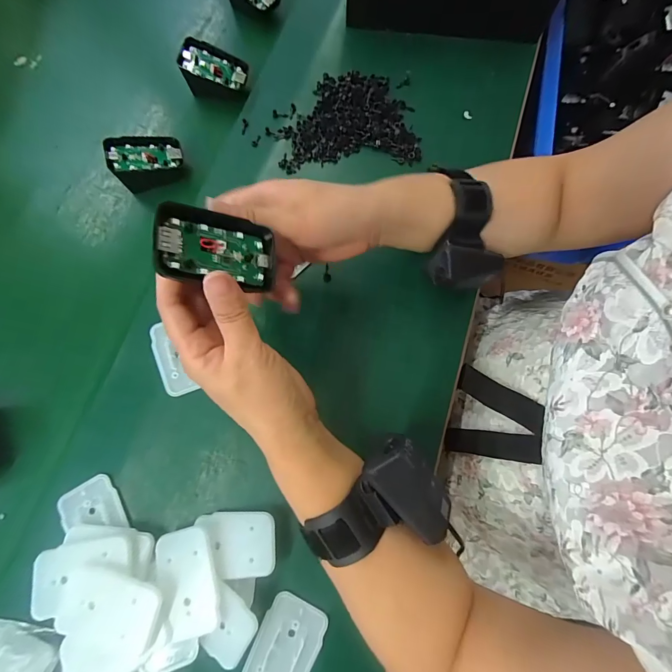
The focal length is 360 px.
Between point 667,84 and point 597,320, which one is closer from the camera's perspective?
point 597,320

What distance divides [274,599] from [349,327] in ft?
0.74

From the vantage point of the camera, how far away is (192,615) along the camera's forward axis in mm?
248

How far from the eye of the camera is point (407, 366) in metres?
0.33

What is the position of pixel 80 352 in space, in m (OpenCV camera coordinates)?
(-0.491, 0.031, 0.683)

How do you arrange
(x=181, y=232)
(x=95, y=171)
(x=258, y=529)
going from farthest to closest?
(x=95, y=171) → (x=258, y=529) → (x=181, y=232)

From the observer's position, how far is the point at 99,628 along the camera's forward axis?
0.24 m

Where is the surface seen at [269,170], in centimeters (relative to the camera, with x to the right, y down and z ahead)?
(-7.0, -17.5, 37.7)

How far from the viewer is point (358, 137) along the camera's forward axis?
377mm

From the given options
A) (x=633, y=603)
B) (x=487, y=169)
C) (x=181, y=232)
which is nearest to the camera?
(x=633, y=603)

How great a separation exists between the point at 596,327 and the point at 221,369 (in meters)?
0.23

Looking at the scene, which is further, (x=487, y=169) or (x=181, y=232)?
(x=487, y=169)

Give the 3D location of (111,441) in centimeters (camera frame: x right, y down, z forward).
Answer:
(-18.9, 8.9, 30.0)

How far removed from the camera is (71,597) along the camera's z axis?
0.804 feet

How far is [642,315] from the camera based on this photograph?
20.1 centimetres

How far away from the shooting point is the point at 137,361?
13.22 inches

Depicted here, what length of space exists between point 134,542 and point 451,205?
0.35m

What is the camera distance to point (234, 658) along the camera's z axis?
24.7cm

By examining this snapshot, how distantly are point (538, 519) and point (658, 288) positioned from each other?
21.0 cm

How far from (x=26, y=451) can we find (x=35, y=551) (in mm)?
81

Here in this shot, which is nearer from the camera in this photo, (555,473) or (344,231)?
(555,473)

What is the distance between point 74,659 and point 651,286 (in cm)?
42.6

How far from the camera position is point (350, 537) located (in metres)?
0.21
